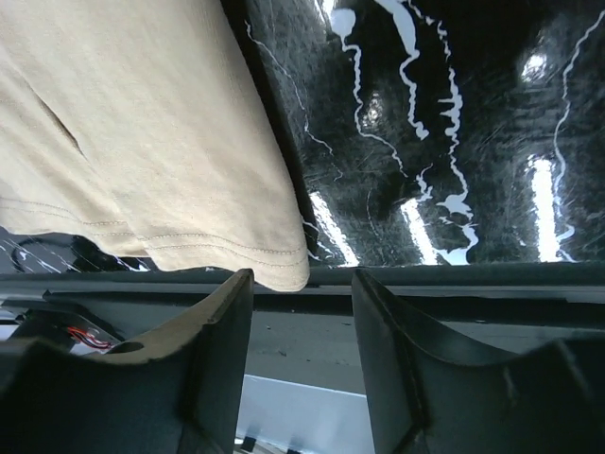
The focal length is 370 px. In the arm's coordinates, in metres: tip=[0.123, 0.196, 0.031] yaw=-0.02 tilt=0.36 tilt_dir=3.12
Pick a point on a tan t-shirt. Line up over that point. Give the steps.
Tan t-shirt: pixel (281, 262)
Where the gripper would land: (321, 234)
Error right in the picture ≈ -0.016 m
Error up in the picture ≈ -0.014 m
Picture right, in the arm's axes = (cos(yaw), sin(yaw)) = (cos(-0.02), sin(-0.02)) = (1.000, -0.020)
Picture up, in the arm's axes = (-sin(yaw), cos(yaw)) = (0.020, 1.000)
Move = error right * picture right + error up * picture up = -0.016 * (1.000, -0.020) + (-0.014) * (0.020, 1.000) = (-0.016, -0.014) m
Goal = tip + move = (0.123, 0.196) + (-0.016, -0.014) = (0.107, 0.182) m
Distance to move = sqrt((-0.016)^2 + (-0.014)^2) = 0.021 m
Lined up to begin with (within 0.02 m)? 0.021 >= 0.02, so no
